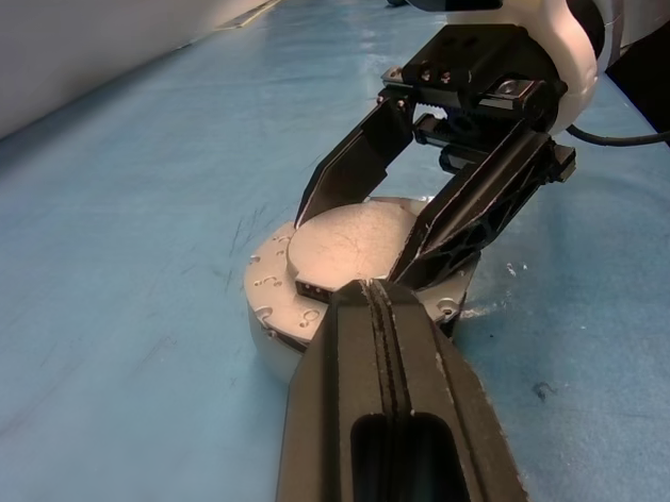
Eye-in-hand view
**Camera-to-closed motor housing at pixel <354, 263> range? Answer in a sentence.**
From the viewpoint of this photo, the closed motor housing at pixel <354, 263> is 15.0 cm away.

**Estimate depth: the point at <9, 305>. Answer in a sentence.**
Relative to the camera, the point at <9, 305> sits at a depth of 25.5 cm.

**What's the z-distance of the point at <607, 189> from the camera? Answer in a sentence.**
Relative to the camera, the point at <607, 189> sits at a depth of 25.6 cm.

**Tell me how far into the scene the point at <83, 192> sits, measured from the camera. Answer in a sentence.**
The z-distance from the camera to the point at <83, 192> is 35.2 cm.

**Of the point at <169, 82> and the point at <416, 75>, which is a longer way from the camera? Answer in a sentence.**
Between the point at <169, 82> and the point at <416, 75>, the one lying at greater depth is the point at <169, 82>.

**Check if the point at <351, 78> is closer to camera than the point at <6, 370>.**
No

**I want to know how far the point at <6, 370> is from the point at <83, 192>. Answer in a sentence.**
As the crow flies, the point at <6, 370> to the point at <83, 192> is 18.1 cm.

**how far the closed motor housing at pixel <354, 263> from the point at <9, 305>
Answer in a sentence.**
The distance of the closed motor housing at pixel <354, 263> from the point at <9, 305> is about 23.6 cm.

